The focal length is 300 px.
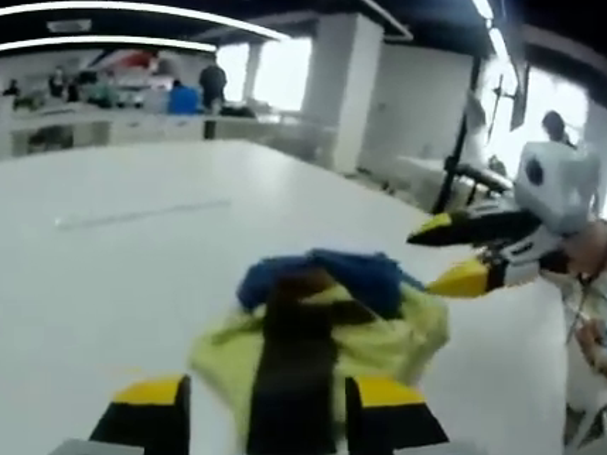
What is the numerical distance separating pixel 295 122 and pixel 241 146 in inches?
76.16

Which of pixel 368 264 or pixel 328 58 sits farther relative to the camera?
pixel 328 58

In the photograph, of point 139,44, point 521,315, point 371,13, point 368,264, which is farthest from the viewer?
point 139,44

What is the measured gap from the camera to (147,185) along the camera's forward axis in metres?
0.50

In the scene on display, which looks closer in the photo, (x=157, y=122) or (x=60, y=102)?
(x=157, y=122)

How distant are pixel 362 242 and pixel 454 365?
0.25 m

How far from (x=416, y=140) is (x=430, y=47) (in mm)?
1593

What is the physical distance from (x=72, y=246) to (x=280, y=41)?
5710 mm

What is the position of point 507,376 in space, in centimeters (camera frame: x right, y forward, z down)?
(21.8, 23.1, 14.4)

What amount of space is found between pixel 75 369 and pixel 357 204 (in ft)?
1.92

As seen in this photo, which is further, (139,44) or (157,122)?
(139,44)

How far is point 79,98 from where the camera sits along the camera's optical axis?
148.63 inches

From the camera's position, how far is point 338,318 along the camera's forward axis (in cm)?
19.4

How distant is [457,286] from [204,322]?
0.21m

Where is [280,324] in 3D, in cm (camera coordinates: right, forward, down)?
(-1.4, 19.3, 6.4)

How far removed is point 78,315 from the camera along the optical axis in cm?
18.9

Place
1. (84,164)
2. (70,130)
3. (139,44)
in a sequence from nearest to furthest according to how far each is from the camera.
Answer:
(84,164) < (70,130) < (139,44)

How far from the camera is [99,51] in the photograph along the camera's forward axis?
3927 mm

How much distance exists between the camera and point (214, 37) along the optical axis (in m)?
5.21

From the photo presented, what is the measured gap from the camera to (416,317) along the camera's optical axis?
23.1 centimetres

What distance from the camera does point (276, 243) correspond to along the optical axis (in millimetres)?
391

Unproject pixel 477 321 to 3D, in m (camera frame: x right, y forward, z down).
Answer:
(0.219, 0.316, 0.109)

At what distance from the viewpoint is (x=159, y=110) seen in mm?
2301
